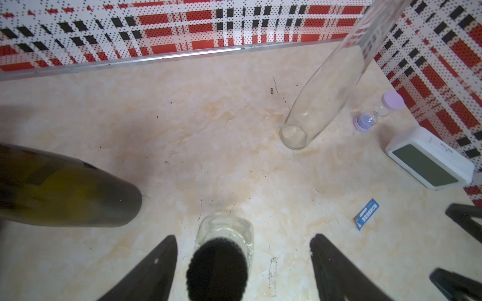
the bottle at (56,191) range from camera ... 171 millimetres
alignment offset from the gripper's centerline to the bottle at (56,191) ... 190 millimetres left, then 26 millimetres down
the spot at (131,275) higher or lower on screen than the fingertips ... Lower
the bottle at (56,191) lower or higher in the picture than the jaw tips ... Higher
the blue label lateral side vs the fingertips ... Right
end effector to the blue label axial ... 215 millimetres
